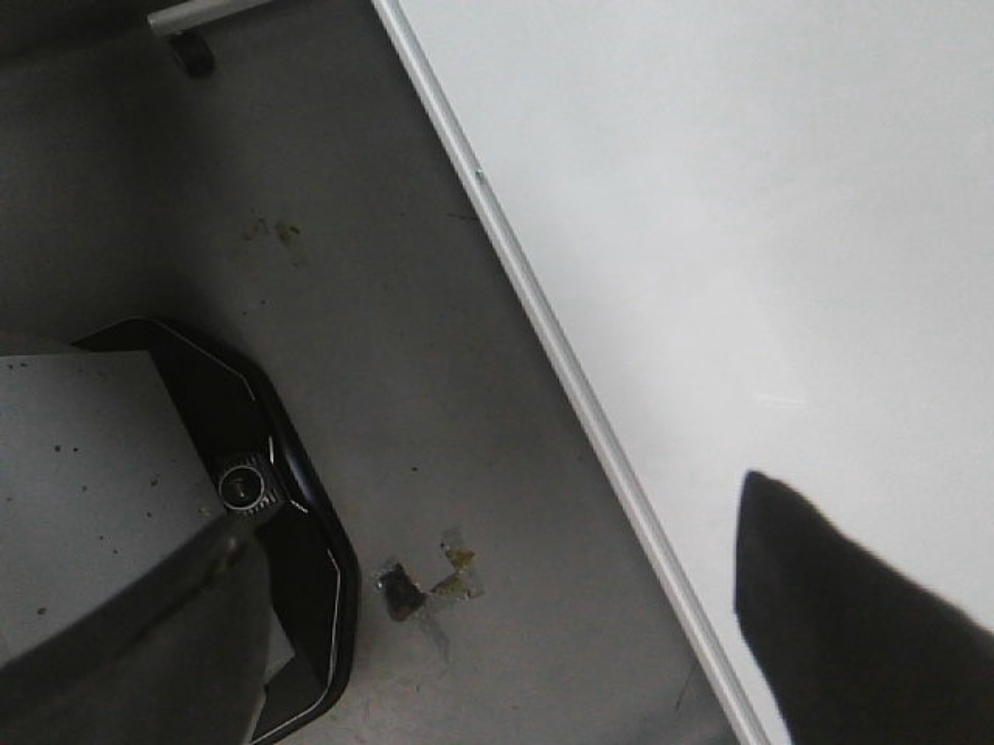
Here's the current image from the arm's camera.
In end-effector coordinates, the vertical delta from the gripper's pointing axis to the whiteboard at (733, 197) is 1.8 cm up.
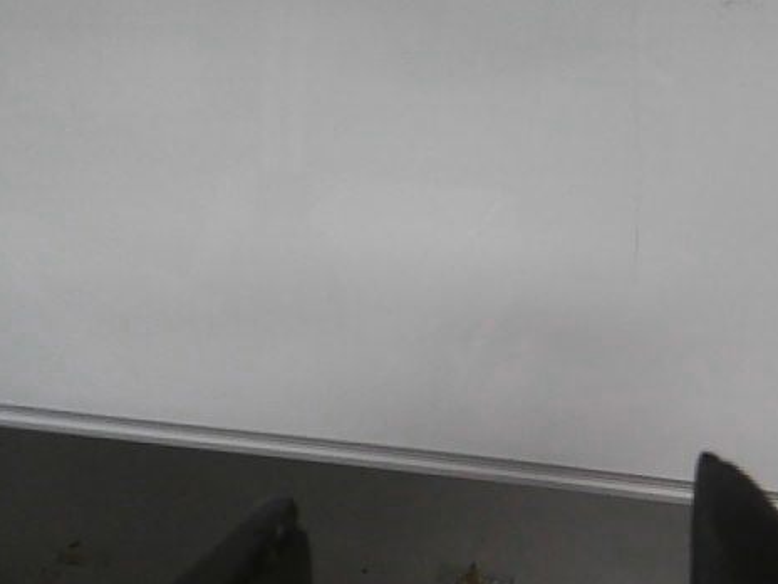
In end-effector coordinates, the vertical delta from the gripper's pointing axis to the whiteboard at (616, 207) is 0.2 cm up.
